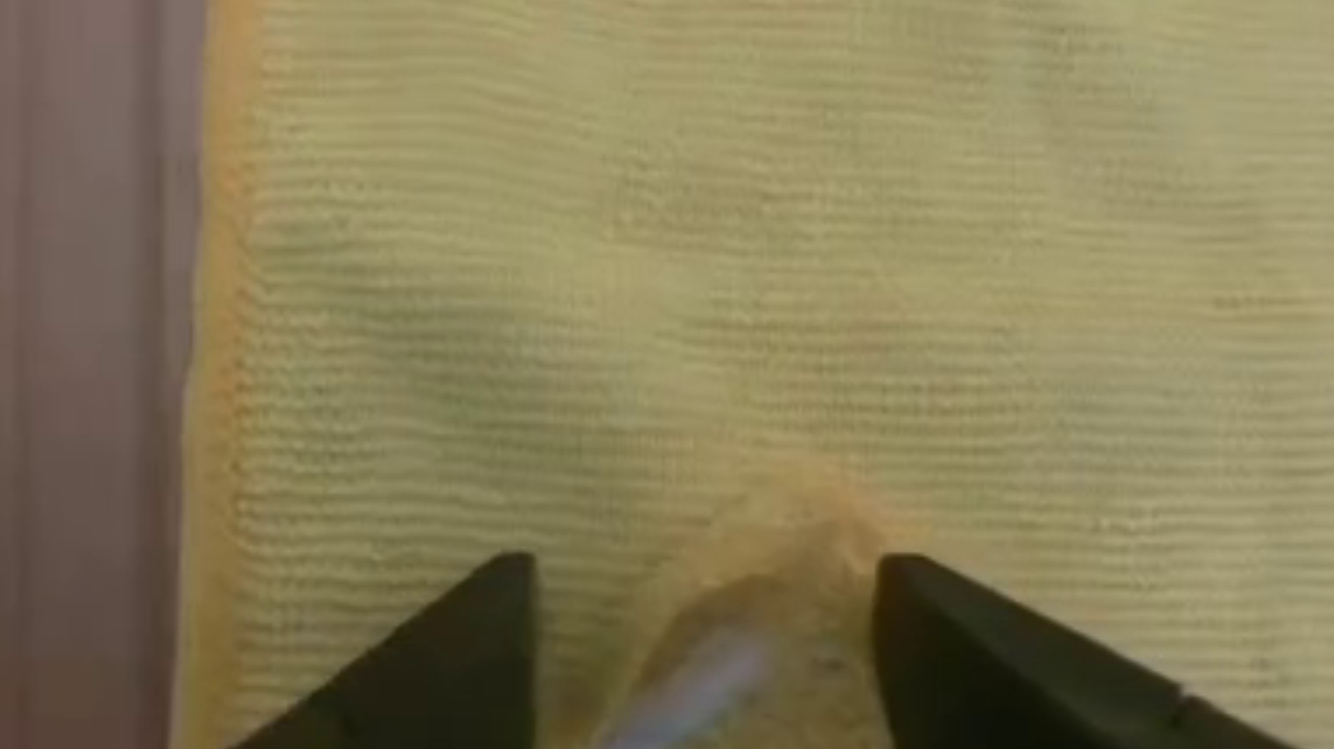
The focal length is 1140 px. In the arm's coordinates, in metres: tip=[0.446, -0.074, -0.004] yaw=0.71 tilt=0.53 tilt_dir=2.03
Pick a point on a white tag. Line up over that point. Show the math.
White tag: at (649, 743)
Spot straight below the gripper: (703, 594)
Offset right in the picture: about -0.005 m
Offset up in the picture: about -0.014 m
Picture right, in the arm's axes = (cos(yaw), sin(yaw)) = (cos(0.71), sin(0.71)) = (0.758, 0.652)
Picture up, in the arm's axes = (-sin(yaw), cos(yaw)) = (-0.652, 0.758)
Move = offset right * picture right + offset up * picture up = -0.005 * (0.758, 0.652) + (-0.014) * (-0.652, 0.758) = (0.005, -0.014) m
New position = tip + move = (0.446, -0.074) + (0.005, -0.014) = (0.451, -0.088) m
Length of the move = sqrt(0.005^2 + (-0.014)^2) = 0.015 m
Lined up before moving (within 0.02 m)? 0.015 < 0.02, so yes
